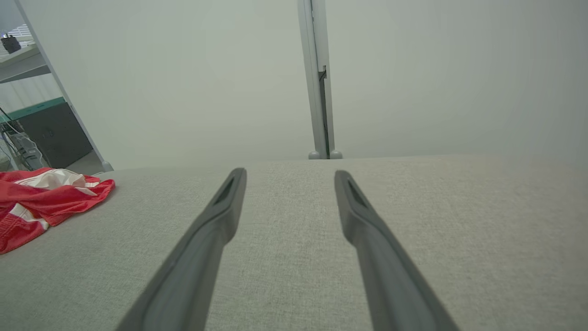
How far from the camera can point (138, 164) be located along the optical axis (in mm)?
964

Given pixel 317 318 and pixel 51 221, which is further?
pixel 51 221

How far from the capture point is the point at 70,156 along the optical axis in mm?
1772

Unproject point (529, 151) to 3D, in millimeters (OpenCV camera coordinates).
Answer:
(627, -29, 570)

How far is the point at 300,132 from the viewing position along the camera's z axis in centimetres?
71.2

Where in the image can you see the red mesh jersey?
(42, 198)

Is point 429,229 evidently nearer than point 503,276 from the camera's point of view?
No

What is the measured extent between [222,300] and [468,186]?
1.076ft

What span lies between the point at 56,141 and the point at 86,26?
1527mm

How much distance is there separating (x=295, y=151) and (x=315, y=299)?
577mm

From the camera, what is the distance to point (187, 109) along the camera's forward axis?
2.516ft

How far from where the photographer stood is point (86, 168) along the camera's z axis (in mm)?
1606

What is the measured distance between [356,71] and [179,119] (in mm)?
610

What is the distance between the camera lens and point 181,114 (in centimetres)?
78.2

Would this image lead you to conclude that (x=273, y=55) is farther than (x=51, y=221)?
Yes

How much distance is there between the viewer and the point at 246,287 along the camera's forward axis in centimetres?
21.5

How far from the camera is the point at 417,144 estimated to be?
641 mm

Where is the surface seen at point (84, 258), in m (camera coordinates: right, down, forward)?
(-0.274, 0.125, 0.284)
